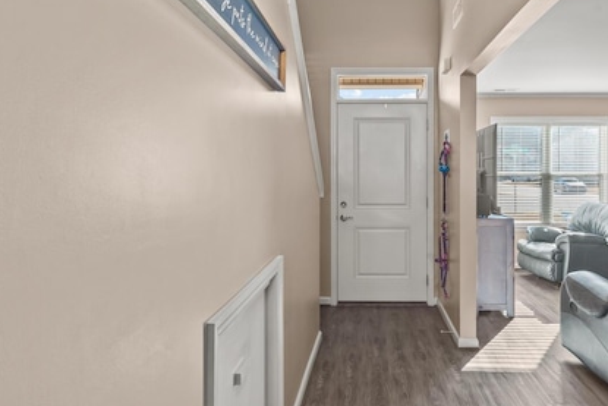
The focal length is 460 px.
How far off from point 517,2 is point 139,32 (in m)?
1.88

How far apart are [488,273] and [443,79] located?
1878 millimetres

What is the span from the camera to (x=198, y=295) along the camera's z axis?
3.88 feet

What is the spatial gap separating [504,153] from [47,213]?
6.75 metres

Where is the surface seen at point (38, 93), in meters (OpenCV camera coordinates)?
(-0.33, -0.14, 0.61)

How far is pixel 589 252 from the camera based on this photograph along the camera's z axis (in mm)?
4829

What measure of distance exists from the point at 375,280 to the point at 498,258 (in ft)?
4.09

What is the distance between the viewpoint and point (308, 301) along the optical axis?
3.14 m

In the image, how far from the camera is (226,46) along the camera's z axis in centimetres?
134

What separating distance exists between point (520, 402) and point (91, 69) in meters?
2.87

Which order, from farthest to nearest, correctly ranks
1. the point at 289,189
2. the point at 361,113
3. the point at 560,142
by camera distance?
the point at 560,142, the point at 361,113, the point at 289,189

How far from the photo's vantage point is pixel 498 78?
206 inches

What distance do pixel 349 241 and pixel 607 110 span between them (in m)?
4.51

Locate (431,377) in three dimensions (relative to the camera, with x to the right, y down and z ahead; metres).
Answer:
(0.85, 1.14, 3.06)

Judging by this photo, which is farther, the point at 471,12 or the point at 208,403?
the point at 471,12

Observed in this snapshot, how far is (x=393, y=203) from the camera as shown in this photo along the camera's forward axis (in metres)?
4.70

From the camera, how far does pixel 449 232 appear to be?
13.5 ft

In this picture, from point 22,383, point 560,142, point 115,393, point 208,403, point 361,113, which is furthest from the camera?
point 560,142

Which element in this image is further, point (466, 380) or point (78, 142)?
point (466, 380)

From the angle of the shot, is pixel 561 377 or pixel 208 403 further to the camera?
pixel 561 377

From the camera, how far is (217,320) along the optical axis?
127 centimetres

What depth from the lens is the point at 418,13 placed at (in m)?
4.51

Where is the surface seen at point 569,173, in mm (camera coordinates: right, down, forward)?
(3889, -425, 6390)
